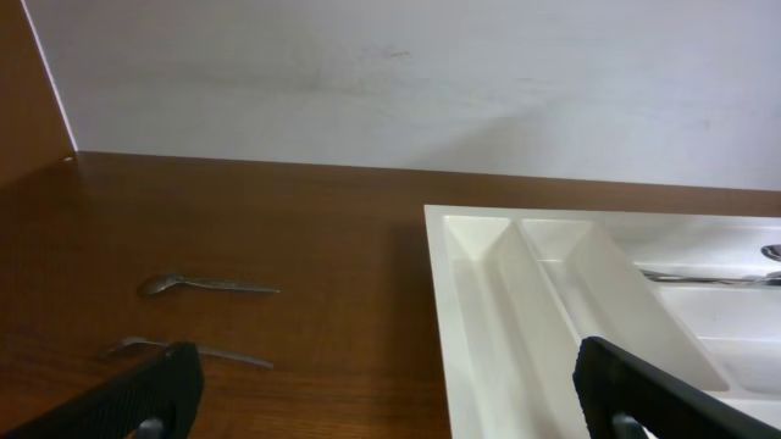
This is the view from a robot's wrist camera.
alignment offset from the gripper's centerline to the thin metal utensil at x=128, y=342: Left: 207 mm / down: 150 mm.
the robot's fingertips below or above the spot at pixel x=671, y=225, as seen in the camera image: Below.
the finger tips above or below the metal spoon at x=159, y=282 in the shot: Below.
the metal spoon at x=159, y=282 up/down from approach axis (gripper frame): Down: 144 mm.
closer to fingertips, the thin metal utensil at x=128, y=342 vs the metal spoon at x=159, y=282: The thin metal utensil.
